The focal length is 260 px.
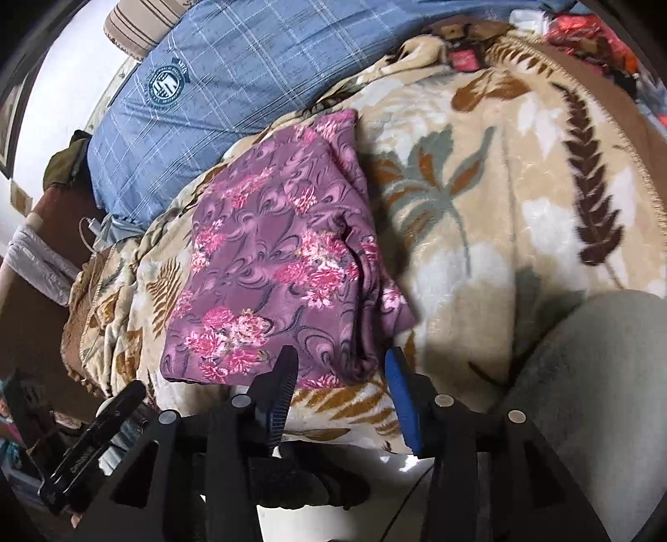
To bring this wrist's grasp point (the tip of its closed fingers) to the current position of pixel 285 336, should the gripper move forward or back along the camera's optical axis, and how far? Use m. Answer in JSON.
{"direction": "forward", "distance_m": 0.030}

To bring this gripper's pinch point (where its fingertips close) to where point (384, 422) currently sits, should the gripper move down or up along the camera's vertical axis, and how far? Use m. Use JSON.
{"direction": "down", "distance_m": 0.071}

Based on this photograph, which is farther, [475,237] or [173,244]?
[173,244]

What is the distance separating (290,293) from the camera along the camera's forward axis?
16.6 centimetres

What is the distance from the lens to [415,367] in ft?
0.515

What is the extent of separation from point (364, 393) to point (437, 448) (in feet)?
0.365

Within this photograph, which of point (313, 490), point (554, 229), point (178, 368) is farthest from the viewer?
point (313, 490)

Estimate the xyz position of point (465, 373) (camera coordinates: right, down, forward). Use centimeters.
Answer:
(8.0, 5.6, 14.1)

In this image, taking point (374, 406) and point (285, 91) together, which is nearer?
point (374, 406)

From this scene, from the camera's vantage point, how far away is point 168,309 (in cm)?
32.5

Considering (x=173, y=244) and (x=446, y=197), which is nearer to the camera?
(x=446, y=197)

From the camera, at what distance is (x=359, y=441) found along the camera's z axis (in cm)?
31.9

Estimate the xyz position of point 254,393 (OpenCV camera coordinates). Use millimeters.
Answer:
(-30, 40, 84)

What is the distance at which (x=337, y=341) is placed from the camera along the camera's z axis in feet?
0.473

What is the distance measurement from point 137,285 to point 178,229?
152mm

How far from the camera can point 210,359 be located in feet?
0.517

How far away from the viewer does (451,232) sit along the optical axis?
0.548ft

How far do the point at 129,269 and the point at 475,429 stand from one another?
2.296 feet

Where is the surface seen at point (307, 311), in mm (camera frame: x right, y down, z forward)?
(-20, 17, 162)

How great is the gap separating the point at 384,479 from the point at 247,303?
542 millimetres

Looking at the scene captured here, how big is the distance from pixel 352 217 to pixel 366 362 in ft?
0.294

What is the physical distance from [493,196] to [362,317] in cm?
12.9

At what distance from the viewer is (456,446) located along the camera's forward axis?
61 mm

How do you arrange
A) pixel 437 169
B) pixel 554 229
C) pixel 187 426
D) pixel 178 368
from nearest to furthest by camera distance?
pixel 187 426
pixel 554 229
pixel 178 368
pixel 437 169

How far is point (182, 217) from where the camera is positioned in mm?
466

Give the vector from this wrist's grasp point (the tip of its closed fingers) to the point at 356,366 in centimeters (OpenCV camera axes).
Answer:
(1.0, 1.1, 1.3)

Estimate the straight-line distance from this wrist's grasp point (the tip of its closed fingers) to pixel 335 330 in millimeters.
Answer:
21
